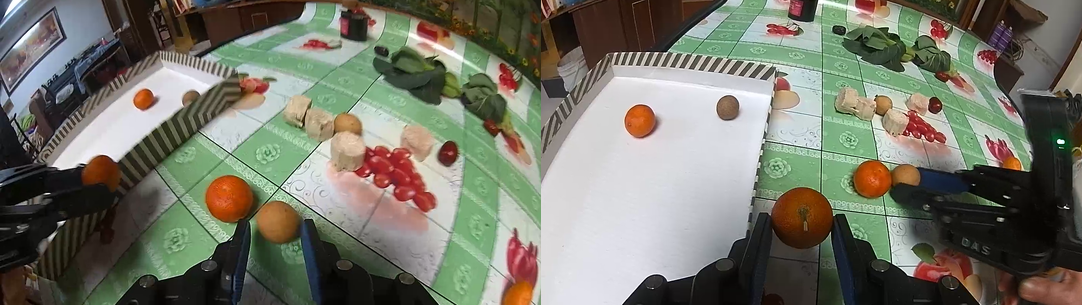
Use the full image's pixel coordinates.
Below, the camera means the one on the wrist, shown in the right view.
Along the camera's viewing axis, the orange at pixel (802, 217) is 0.11 metres out.
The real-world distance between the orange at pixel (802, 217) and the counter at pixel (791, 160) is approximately 0.11 metres.
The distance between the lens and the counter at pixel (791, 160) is 0.21 metres.
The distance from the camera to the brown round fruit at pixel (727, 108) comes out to 0.21 metres.
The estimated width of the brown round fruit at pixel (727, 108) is 0.02 metres.
